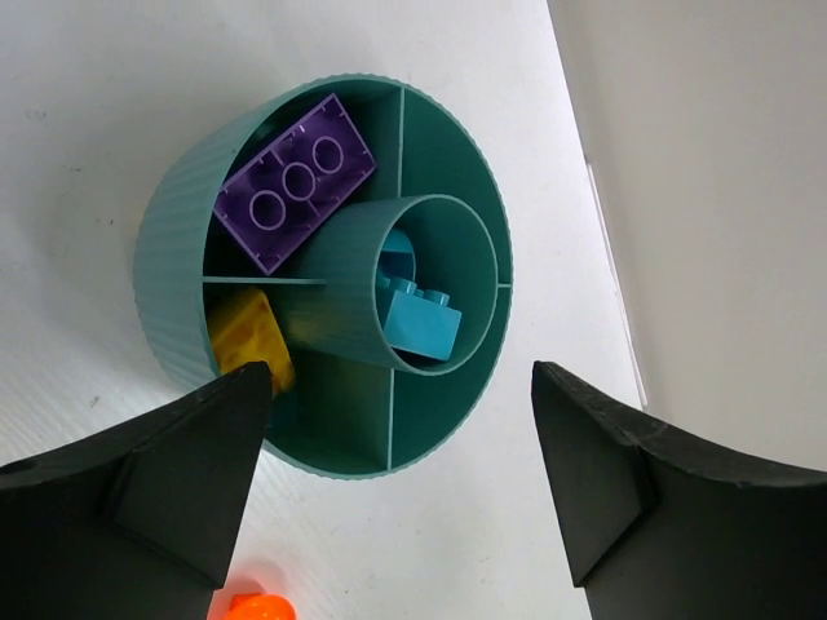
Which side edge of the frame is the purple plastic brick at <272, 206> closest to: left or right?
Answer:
Left
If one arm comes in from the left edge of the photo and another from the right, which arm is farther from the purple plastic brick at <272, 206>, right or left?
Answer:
Right
